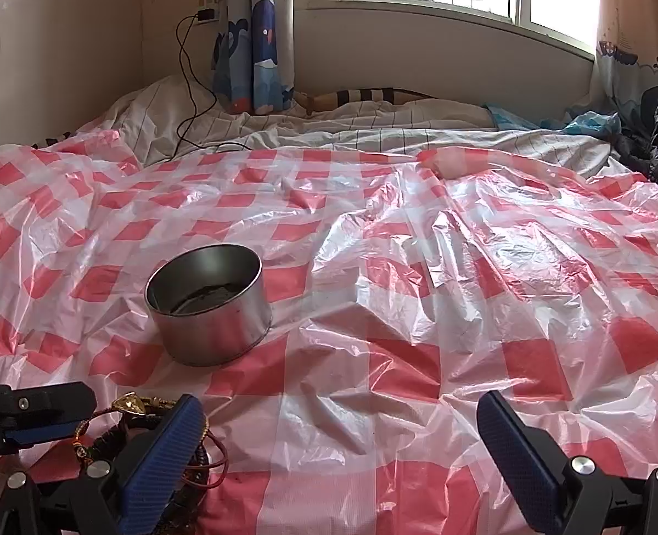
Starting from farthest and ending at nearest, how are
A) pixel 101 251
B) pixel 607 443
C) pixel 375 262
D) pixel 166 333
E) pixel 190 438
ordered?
pixel 101 251 → pixel 375 262 → pixel 166 333 → pixel 607 443 → pixel 190 438

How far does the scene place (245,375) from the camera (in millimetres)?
208

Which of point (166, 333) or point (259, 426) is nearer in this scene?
point (259, 426)

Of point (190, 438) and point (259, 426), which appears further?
point (259, 426)

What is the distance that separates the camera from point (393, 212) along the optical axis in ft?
1.45

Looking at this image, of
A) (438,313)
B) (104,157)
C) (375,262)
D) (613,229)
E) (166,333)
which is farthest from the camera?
(104,157)

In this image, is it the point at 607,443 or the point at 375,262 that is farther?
the point at 375,262

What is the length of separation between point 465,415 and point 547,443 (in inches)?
5.21

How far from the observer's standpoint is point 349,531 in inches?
4.49

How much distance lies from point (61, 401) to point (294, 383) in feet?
0.46

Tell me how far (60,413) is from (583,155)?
1.06 metres

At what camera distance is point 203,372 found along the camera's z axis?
22.6cm

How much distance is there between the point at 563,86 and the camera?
0.93 metres

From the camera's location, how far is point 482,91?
39.38 inches

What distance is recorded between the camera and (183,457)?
0.275ft

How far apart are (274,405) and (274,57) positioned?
1.00m

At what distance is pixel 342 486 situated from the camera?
141 millimetres

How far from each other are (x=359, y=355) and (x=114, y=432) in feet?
0.54

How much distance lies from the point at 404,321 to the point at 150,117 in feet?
2.78

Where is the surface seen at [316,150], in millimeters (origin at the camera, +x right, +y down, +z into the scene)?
(-26, -248, 683)

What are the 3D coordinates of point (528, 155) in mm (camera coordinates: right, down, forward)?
(465, -279, 668)

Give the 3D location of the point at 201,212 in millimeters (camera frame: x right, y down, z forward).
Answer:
(-184, -83, 462)

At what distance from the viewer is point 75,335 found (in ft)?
0.88
